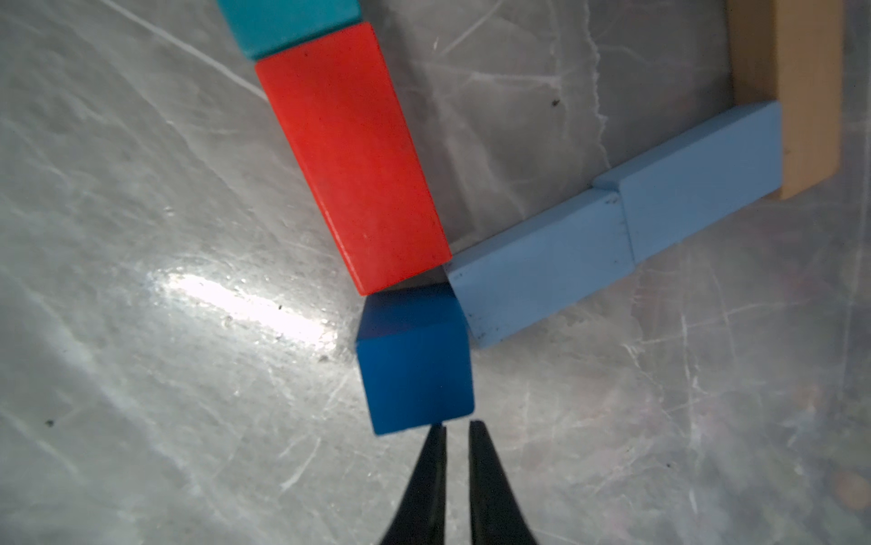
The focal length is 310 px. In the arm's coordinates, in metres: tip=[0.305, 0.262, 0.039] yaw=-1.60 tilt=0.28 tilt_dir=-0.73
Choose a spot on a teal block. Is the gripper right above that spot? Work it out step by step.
Teal block: pixel (287, 23)
Spot straight below the gripper: (441, 387)
Offset right in the picture ~ -0.040 m
Offset up in the picture ~ 0.106 m
Picture right, in the arm's axes = (cos(yaw), sin(yaw)) = (cos(-1.60), sin(-1.60)) = (-0.029, -1.000)
Picture up, in the arm's axes = (-sin(yaw), cos(yaw)) = (1.000, -0.029)
Move = offset right * picture right + offset up * picture up = -0.040 * (-0.029, -1.000) + 0.106 * (1.000, -0.029) = (0.107, 0.037) m
Goal = tip + move = (0.305, 0.262) + (0.107, 0.037) = (0.412, 0.299) m
Length of the move = sqrt(0.107**2 + 0.037**2) = 0.113 m
Lined up (within 0.02 m)? 0.113 >= 0.02, so no
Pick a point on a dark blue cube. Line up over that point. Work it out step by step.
Dark blue cube: pixel (414, 363)
Spot straight below the gripper: (441, 387)
Offset right in the picture ~ -0.013 m
Offset up in the picture ~ 0.030 m
Picture right, in the arm's axes = (cos(yaw), sin(yaw)) = (cos(-1.60), sin(-1.60)) = (-0.029, -1.000)
Picture up, in the arm's axes = (-sin(yaw), cos(yaw)) = (1.000, -0.029)
Move = offset right * picture right + offset up * picture up = -0.013 * (-0.029, -1.000) + 0.030 * (1.000, -0.029) = (0.030, 0.012) m
Goal = tip + move = (0.305, 0.262) + (0.030, 0.012) = (0.335, 0.274) m
Length of the move = sqrt(0.030**2 + 0.012**2) = 0.032 m
Lined up before moving (within 0.02 m)? 0.032 >= 0.02, so no
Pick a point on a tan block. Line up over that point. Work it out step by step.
Tan block: pixel (801, 94)
Spot straight below the gripper: (441, 387)
Offset right in the picture ~ 0.116 m
Offset up in the picture ~ 0.100 m
Picture right, in the arm's axes = (cos(yaw), sin(yaw)) = (cos(-1.60), sin(-1.60)) = (-0.029, -1.000)
Picture up, in the arm's axes = (-sin(yaw), cos(yaw)) = (1.000, -0.029)
Move = offset right * picture right + offset up * picture up = 0.116 * (-0.029, -1.000) + 0.100 * (1.000, -0.029) = (0.097, -0.119) m
Goal = tip + move = (0.305, 0.262) + (0.097, -0.119) = (0.402, 0.143) m
Length of the move = sqrt(0.097**2 + (-0.119)**2) = 0.154 m
Lined up before moving (within 0.02 m)? 0.154 >= 0.02, so no
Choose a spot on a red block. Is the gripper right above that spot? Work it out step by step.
Red block: pixel (354, 156)
Spot straight below the gripper: (441, 387)
Offset right in the picture ~ -0.027 m
Offset up in the picture ~ 0.079 m
Picture right, in the arm's axes = (cos(yaw), sin(yaw)) = (cos(-1.60), sin(-1.60)) = (-0.029, -1.000)
Picture up, in the arm's axes = (-sin(yaw), cos(yaw)) = (1.000, -0.029)
Move = offset right * picture right + offset up * picture up = -0.027 * (-0.029, -1.000) + 0.079 * (1.000, -0.029) = (0.080, 0.025) m
Goal = tip + move = (0.305, 0.262) + (0.080, 0.025) = (0.385, 0.287) m
Length of the move = sqrt(0.080**2 + 0.025**2) = 0.084 m
Lined up (within 0.02 m)? 0.084 >= 0.02, so no
